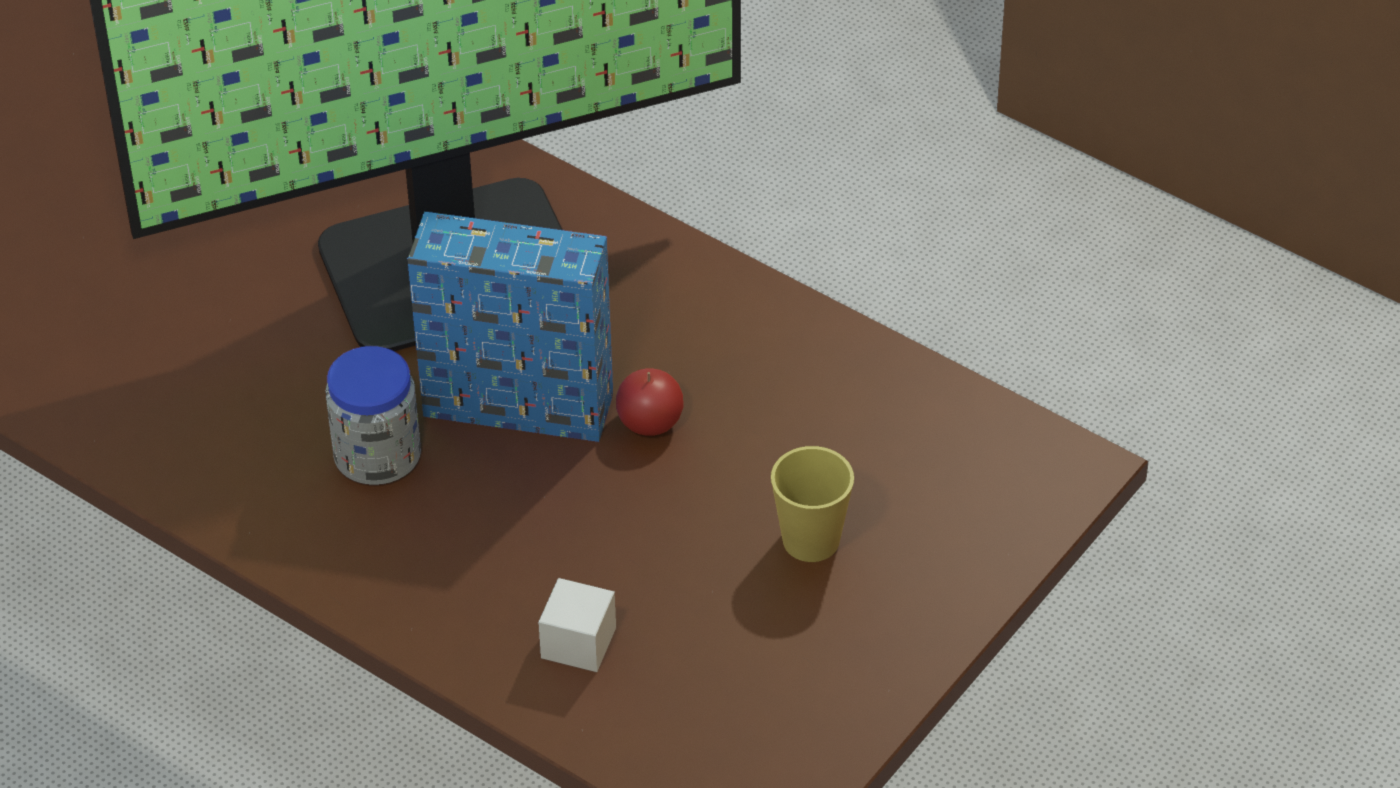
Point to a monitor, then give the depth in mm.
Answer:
(379,109), 3177 mm

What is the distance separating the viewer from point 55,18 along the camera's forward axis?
359.4 centimetres

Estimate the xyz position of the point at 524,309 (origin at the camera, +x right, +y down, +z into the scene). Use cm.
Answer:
(-15.0, -7.2, 309.9)

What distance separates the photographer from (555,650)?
303.0 cm

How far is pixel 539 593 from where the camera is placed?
121.74 inches

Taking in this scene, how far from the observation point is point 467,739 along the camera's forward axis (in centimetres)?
386.7

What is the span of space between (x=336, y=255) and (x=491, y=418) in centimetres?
25.6

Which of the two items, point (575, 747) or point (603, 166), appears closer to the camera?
point (575, 747)

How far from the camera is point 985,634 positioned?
305.7cm

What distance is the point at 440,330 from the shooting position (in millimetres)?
3140

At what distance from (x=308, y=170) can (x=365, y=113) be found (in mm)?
76

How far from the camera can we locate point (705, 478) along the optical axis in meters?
3.178

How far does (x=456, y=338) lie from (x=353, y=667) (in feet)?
2.880

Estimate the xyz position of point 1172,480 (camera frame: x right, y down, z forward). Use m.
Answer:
(0.535, 0.098, 4.103)

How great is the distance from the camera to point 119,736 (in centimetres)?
387.4

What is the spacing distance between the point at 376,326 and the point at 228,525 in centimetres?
25.5

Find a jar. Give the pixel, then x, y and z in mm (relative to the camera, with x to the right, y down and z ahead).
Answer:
(373, 415), at (-280, 18, 3110)

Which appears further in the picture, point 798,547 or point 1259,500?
point 1259,500
